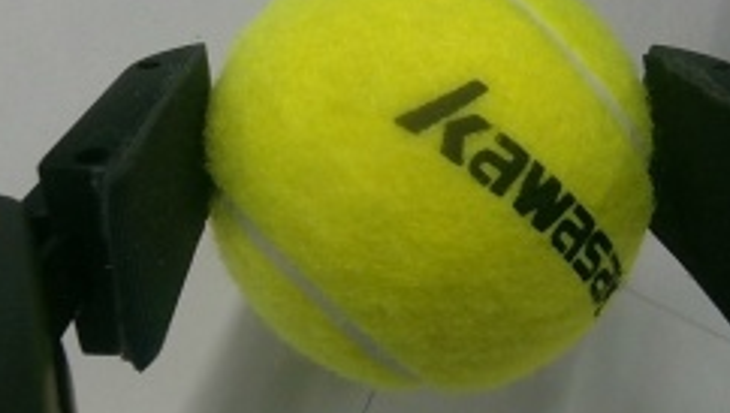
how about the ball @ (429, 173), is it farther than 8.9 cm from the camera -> no
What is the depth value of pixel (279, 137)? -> That's 7.1 cm.
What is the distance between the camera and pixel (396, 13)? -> About 7.0 cm.
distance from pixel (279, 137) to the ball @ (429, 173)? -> About 1.7 cm, straight-line.
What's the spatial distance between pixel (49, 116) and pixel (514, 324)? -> Approximately 12.4 cm.
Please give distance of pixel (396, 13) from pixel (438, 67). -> My estimate is 0.8 cm.
